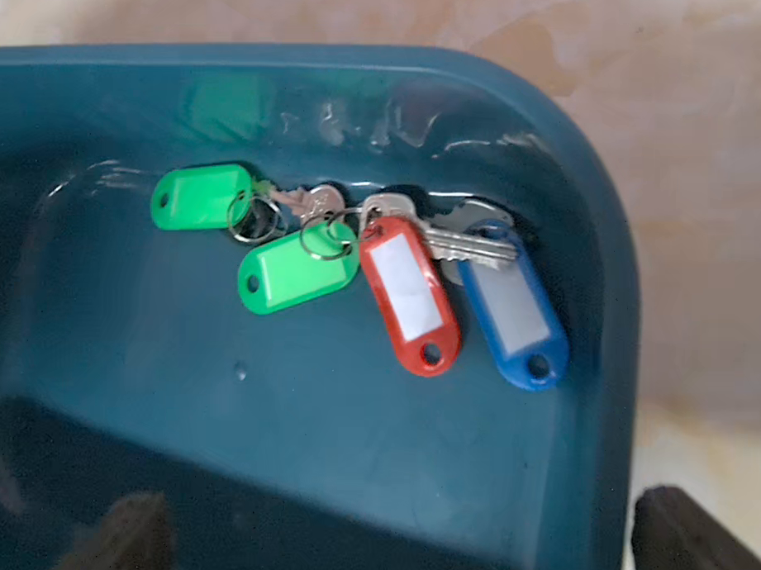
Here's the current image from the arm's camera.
**Question:** Is the gripper opening of 3.2 centimetres wide enough to fit around the green-tagged key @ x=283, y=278? Write 1 for yes and 0 for no.
**Answer:** 1

**Question:** When the blue tag is moved to the green-tagged key, does it go right or left in the photo?
**Answer:** left

